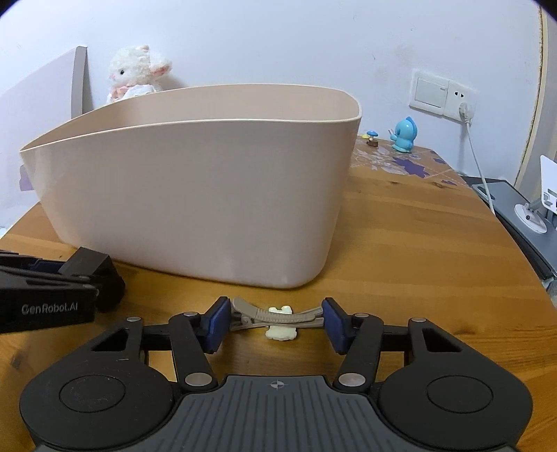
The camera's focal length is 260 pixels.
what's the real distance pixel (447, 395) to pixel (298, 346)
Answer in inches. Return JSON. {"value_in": 4.4}
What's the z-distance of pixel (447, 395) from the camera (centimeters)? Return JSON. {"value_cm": 4.4}
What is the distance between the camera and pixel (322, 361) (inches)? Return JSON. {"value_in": 5.6}
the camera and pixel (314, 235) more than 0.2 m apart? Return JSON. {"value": false}
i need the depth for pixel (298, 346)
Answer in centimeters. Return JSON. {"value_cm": 14.9}
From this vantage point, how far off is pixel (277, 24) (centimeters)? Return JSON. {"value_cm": 37.8}
